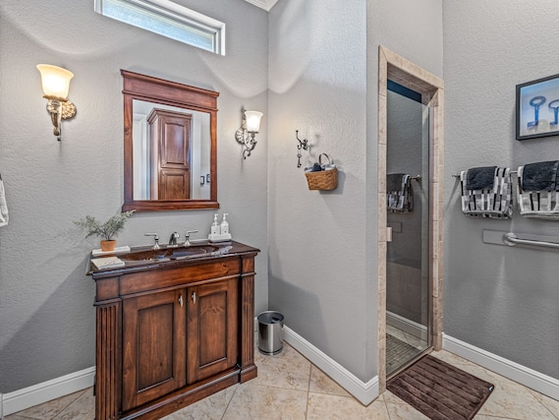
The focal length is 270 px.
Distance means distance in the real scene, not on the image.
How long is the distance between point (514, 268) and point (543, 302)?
0.25 meters

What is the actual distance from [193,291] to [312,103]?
163 cm

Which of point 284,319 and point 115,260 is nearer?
point 115,260

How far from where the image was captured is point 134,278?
1536 millimetres

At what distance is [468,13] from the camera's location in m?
2.13

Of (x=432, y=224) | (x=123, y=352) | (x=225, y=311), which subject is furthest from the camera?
(x=432, y=224)

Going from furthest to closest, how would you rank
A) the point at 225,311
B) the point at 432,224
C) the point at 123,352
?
1. the point at 432,224
2. the point at 225,311
3. the point at 123,352

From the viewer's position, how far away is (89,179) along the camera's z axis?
187 centimetres

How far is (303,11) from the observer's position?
2.21m

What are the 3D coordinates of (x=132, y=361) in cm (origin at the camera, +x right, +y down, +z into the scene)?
(-84, 86, 156)

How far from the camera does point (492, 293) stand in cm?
204

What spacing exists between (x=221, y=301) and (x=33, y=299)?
3.78ft

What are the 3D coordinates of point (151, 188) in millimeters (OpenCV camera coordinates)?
(-971, -164, 2085)

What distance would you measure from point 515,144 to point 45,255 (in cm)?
323

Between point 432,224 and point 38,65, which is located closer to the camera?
point 38,65

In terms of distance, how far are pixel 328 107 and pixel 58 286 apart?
2203mm

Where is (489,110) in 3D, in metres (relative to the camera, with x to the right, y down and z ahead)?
(1.57, -0.74, 2.02)

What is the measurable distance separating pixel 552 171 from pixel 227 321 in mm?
2253

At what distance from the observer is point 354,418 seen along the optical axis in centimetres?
161

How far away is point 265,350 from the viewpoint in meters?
2.28

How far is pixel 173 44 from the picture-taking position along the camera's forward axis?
2.16 m

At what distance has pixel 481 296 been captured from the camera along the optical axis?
210cm
